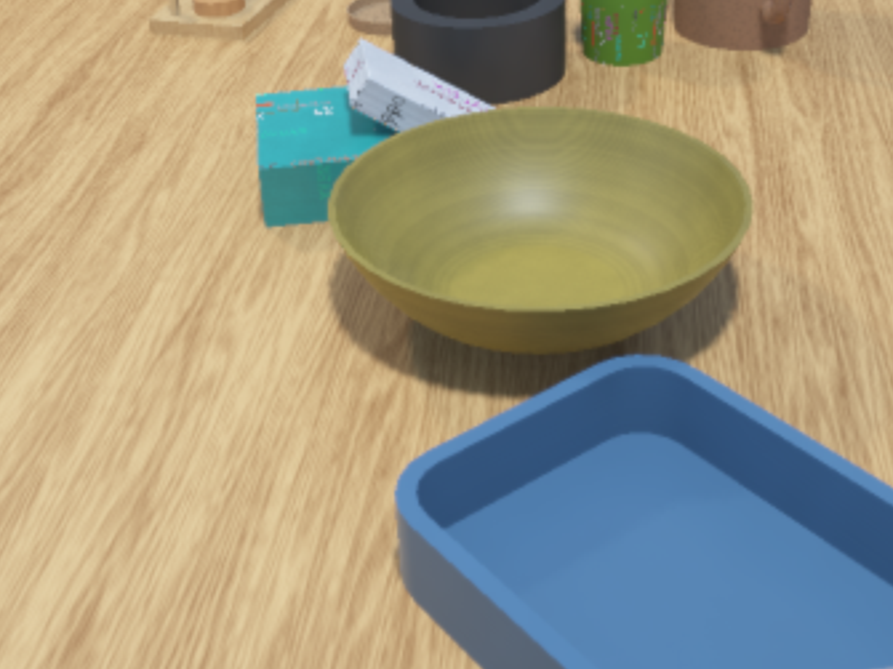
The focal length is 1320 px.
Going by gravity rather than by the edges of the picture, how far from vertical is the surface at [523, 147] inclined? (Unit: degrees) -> approximately 31 degrees
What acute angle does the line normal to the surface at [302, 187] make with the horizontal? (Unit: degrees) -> approximately 0 degrees
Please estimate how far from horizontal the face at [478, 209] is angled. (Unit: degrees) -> approximately 41 degrees
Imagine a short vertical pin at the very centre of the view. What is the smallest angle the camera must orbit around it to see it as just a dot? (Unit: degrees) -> approximately 55 degrees
